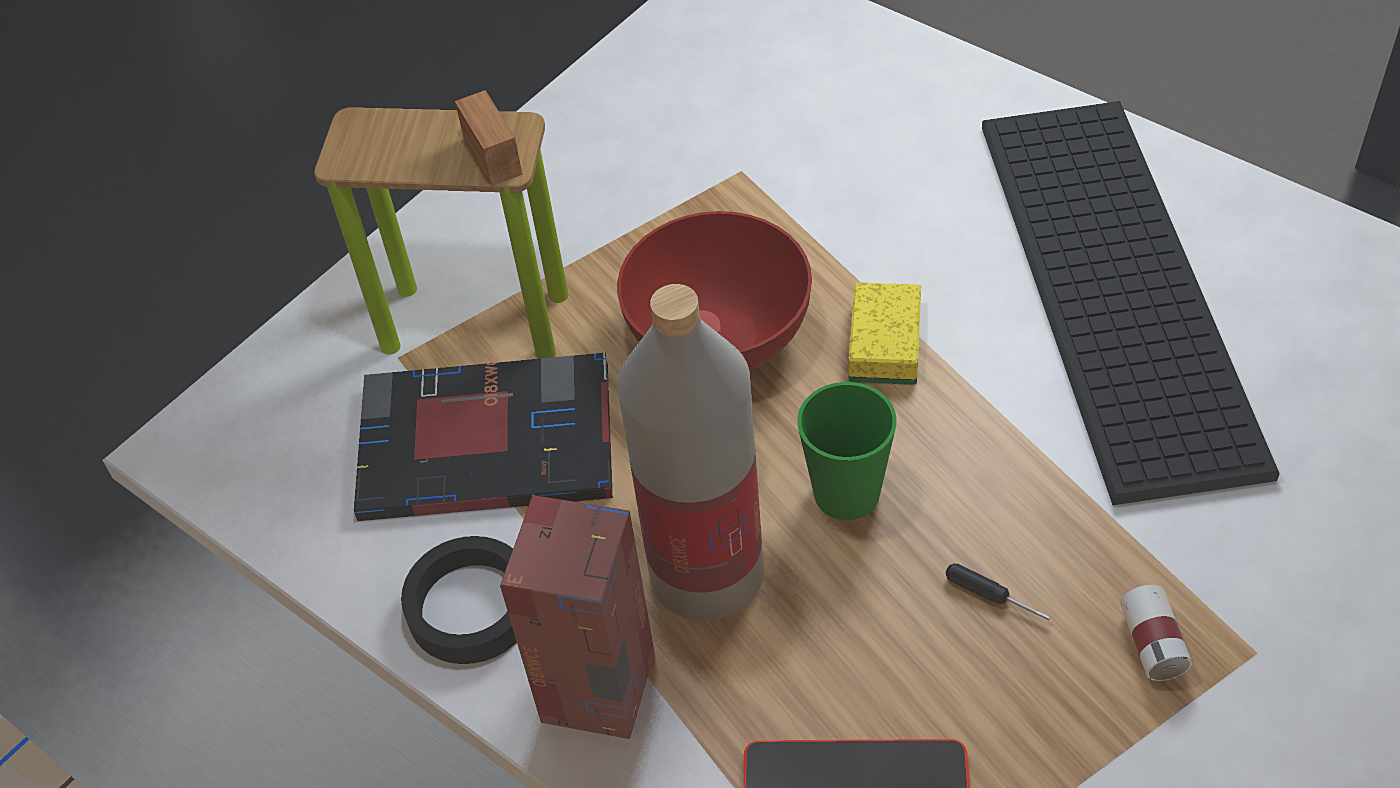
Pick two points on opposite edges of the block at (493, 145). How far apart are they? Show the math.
Real span ≈ 7.1 cm
Edges: (465, 97), (512, 177)
Apparent span = sqrt((512 - 465)^2 + (177 - 97)^2) = 93 px
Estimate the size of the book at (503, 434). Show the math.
Real span ≈ 20.5 cm
Edges: (358, 448), (609, 425)
Apparent span = sqrt((609 - 358)^2 + (448 - 425)^2) = 252 px
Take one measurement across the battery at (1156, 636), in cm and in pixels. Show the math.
Real span ≈ 6.8 cm
Edges: (1138, 587), (1172, 677)
Apparent span = sqrt((1172 - 1138)^2 + (677 - 587)^2) = 96 px
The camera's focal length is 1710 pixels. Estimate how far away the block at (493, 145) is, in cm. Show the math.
Distance = focal length * real span / apparent span = 1710 * 7.1 / 93 = 130.5 cm
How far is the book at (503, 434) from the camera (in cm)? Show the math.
Distance = focal length * real span / apparent span = 1710 * 20.5 / 252 = 139.1 cm
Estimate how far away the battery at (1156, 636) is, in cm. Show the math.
Distance = focal length * real span / apparent span = 1710 * 6.8 / 96 = 121.1 cm
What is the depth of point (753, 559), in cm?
125.4
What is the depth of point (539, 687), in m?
1.192
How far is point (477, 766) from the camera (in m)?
1.948
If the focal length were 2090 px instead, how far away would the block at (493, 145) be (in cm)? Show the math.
Distance = focal length * real span / apparent span = 2090 * 7.1 / 93 = 159.6 cm
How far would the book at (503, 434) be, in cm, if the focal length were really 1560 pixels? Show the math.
Distance = focal length * real span / apparent span = 1560 * 20.5 / 252 = 126.9 cm
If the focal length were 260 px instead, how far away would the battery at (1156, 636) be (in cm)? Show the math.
Distance = focal length * real span / apparent span = 260 * 6.8 / 96 = 18.4 cm
